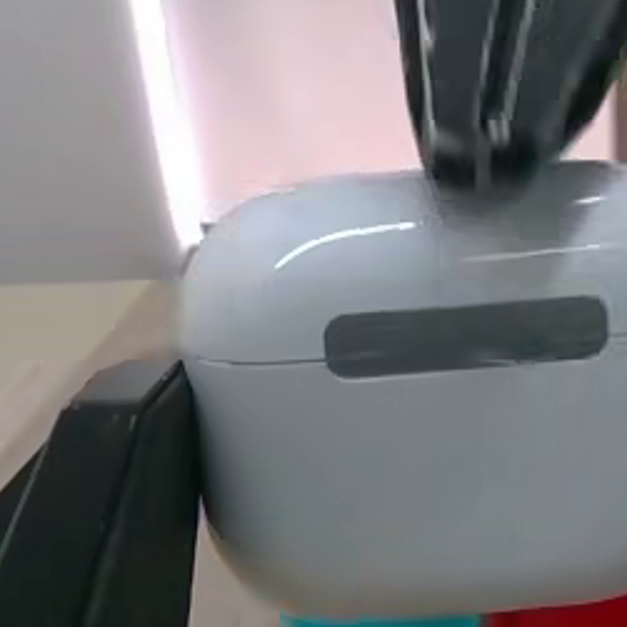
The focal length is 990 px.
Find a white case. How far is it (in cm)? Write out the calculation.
Location: (455, 395)
Endpoints: (443, 199), (472, 610)
Apparent size = sqrt((472 - 443)**2 + (610 - 199)**2) = 412 px
Actual size ~ 4.0 cm
Distance from the camera = focal length * actual size / apparent size = 990 * 4.0 / 412 = 9.6 cm
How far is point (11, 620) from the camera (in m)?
0.061
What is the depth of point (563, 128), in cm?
7.6
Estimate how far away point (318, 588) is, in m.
0.094
